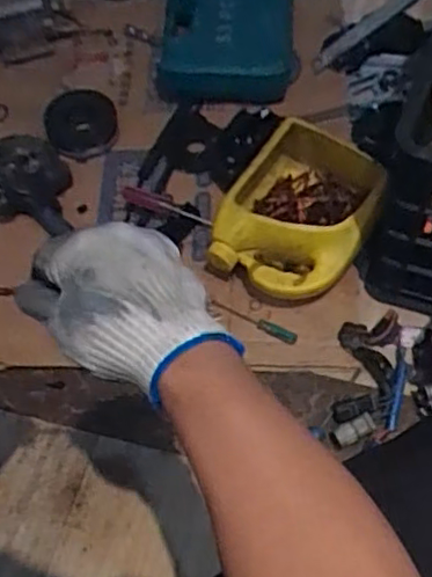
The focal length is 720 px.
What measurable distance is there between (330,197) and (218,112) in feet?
0.706

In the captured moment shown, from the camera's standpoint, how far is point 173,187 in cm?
103.9

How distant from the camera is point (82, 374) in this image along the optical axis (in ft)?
2.961

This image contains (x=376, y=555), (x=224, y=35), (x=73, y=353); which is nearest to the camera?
(x=376, y=555)

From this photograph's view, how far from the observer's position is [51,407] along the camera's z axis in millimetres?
892

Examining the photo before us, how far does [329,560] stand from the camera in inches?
12.31

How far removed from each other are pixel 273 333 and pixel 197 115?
1.180 ft

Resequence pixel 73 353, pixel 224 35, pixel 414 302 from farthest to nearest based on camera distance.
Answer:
1. pixel 224 35
2. pixel 414 302
3. pixel 73 353

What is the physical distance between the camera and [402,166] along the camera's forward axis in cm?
87.2

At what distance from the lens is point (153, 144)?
1070 mm

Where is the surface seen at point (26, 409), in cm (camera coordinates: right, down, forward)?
(-23.6, 15.3, 89.6)

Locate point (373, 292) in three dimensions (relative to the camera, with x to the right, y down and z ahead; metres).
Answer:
(0.208, 0.007, 0.941)

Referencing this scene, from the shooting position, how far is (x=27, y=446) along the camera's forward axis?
0.861 meters

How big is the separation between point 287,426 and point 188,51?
0.806m

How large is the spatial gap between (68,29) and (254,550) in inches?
37.87

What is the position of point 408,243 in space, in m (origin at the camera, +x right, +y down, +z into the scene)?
(0.233, -0.052, 0.871)

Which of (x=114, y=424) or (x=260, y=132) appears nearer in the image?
(x=114, y=424)

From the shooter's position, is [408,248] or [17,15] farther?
[17,15]

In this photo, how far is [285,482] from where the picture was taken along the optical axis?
0.341 metres

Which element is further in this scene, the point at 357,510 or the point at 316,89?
the point at 316,89

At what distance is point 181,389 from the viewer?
37.4 cm

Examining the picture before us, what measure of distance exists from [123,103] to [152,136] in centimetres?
6.8

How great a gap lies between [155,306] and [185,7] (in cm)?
81.4
